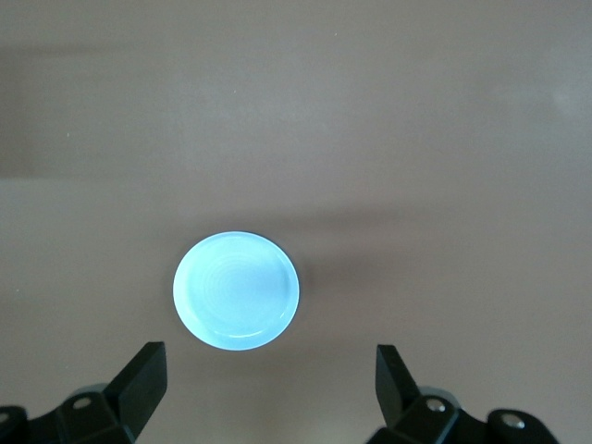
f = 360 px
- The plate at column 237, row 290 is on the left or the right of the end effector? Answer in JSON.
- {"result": "left"}
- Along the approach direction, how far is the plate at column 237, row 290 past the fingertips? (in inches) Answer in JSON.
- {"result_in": 14.6}
